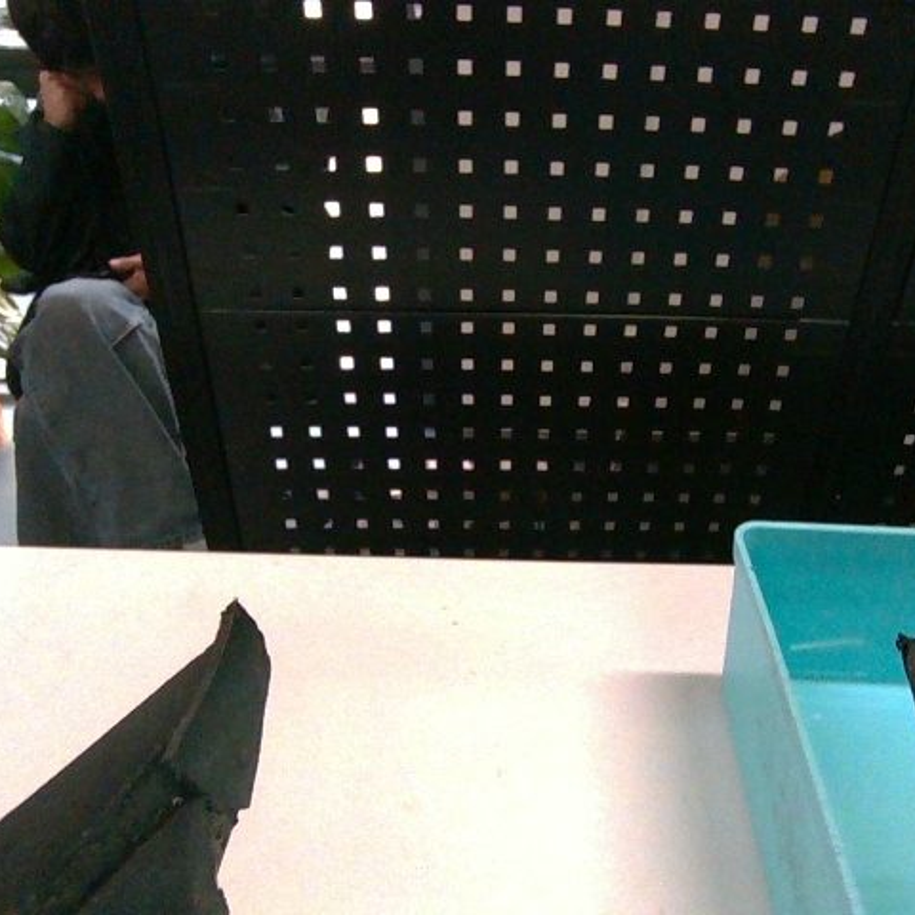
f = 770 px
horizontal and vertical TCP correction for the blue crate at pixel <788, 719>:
Right by 9.0 cm; down by 15.5 cm
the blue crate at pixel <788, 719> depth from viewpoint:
28.7 cm
